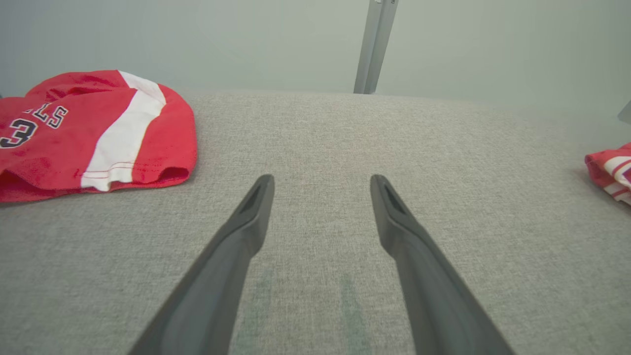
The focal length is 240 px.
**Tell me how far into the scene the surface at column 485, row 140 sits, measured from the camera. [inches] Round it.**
~11 inches

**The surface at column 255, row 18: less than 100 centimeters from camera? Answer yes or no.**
Yes

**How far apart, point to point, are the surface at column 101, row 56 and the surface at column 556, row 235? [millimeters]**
~874 millimeters

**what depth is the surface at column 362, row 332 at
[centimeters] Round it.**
~12 centimeters

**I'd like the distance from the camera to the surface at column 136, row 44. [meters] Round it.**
~0.55 meters

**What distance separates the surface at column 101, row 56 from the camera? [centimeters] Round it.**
~56 centimeters

